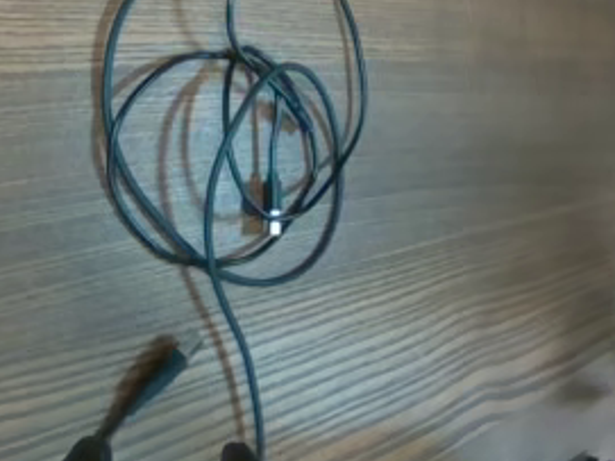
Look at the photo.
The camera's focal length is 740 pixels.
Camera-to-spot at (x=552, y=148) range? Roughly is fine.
approx. 622 millimetres
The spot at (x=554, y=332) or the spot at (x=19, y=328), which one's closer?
the spot at (x=19, y=328)
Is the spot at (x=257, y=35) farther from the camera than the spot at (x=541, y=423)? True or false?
false
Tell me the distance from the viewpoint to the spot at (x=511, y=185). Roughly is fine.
approx. 578 millimetres
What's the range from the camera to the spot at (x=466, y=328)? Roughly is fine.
approx. 542 millimetres
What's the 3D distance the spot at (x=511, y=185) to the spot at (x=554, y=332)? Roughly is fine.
approx. 139 millimetres
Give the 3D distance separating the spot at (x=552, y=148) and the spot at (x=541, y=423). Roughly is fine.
approx. 219 millimetres
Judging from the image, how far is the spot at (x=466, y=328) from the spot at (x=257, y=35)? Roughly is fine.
approx. 268 millimetres
